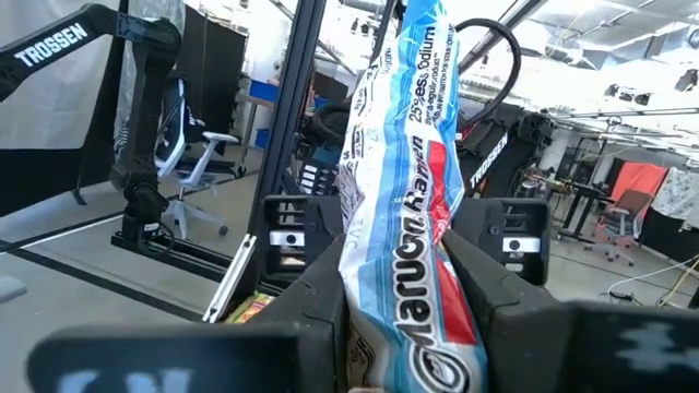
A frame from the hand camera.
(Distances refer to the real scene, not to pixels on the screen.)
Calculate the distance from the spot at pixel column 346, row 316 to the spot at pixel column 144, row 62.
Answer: 732 millimetres
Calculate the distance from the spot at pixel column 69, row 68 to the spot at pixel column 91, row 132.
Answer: 520 millimetres
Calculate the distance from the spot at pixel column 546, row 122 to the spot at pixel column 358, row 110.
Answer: 455 millimetres
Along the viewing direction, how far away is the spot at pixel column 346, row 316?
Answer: 73 millimetres
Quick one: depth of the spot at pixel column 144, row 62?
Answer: 642 millimetres
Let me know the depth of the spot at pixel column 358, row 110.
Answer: 110 millimetres
